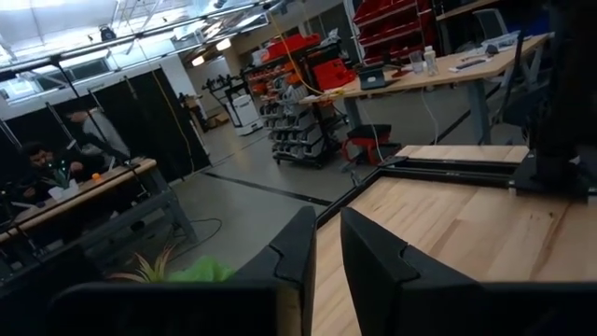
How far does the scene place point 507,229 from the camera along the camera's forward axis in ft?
1.596

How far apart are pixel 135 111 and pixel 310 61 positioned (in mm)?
2452

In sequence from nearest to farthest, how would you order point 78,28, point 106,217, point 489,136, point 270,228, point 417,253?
point 417,253 → point 489,136 → point 270,228 → point 106,217 → point 78,28

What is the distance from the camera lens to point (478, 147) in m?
0.755

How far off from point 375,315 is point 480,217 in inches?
21.88

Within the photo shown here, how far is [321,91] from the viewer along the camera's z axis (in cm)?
292.5

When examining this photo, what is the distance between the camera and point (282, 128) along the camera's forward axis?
3.572 meters

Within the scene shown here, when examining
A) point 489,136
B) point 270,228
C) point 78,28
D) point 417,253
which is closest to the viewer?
point 417,253

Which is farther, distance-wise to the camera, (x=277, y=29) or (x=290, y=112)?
(x=277, y=29)

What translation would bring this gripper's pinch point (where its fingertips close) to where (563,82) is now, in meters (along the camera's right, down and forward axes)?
(0.344, -0.137, 0.292)

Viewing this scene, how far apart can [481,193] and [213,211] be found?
3131 mm

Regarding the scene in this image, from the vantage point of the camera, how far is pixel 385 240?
0.076 meters

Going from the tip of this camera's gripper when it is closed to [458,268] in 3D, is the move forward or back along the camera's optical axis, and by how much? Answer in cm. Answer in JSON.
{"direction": "forward", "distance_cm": 34.3}

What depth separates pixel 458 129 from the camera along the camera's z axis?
9.357 ft

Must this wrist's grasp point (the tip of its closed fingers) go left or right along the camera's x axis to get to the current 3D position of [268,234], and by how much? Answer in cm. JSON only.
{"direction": "left", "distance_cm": 27.8}

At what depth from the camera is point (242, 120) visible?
549.6 centimetres

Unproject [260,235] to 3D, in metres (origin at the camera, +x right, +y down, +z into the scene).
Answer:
(-0.335, 0.549, 2.554)

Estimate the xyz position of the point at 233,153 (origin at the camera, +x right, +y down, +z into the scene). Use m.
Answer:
(-1.179, -0.302, 5.345)

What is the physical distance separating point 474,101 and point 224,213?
2513mm

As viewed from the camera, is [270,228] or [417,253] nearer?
[417,253]

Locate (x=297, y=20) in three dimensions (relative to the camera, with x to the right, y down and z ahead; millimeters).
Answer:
(-56, -2551, 5094)

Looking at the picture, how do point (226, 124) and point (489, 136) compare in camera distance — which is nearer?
point (489, 136)

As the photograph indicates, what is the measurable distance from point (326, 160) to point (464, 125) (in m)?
1.434

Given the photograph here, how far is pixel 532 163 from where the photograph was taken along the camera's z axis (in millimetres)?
572

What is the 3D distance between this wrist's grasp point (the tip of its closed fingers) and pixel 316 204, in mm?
2598

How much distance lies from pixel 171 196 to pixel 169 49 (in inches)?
129.36

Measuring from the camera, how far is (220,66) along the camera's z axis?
5.225m
